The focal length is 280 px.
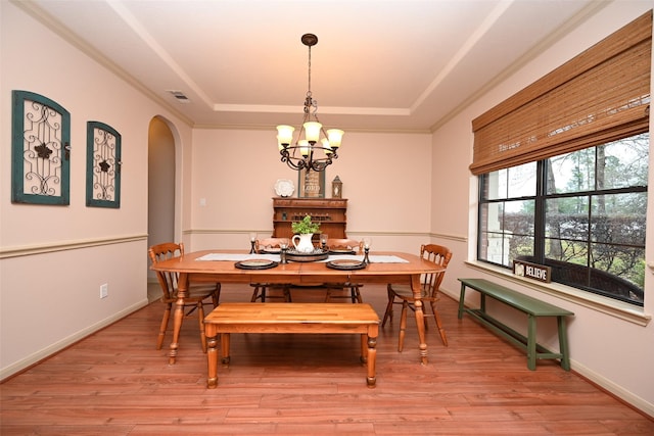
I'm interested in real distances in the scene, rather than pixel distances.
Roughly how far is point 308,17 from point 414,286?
228 cm

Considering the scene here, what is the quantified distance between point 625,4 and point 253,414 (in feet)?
11.1

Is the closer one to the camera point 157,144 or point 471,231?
point 471,231

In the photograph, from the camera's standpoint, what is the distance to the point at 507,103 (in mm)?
2762

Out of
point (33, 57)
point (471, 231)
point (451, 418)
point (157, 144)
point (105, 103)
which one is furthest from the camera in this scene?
point (157, 144)

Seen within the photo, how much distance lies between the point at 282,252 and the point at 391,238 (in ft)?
9.32

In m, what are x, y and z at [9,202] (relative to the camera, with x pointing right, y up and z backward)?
(-2.14, 0.10, -1.88)

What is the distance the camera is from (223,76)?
317 cm

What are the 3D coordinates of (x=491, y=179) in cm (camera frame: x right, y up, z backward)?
(193, 46, -328)

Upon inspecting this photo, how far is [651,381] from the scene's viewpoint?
1.59 metres

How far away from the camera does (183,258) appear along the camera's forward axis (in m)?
2.44

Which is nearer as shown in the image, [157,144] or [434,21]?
[434,21]

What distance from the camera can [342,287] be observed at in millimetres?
3104

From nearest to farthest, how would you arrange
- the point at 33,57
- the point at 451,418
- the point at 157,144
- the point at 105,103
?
the point at 451,418
the point at 33,57
the point at 105,103
the point at 157,144

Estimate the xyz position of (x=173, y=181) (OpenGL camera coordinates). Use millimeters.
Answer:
(-2463, 589, -4469)

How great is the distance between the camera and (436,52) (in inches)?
104

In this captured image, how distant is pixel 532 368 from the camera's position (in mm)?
2061

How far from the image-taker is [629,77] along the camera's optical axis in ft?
5.64

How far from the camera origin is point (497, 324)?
260cm

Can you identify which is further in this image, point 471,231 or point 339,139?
point 471,231

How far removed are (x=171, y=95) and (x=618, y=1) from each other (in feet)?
13.7

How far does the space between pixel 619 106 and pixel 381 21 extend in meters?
1.73

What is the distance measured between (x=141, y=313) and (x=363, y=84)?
3.67 metres
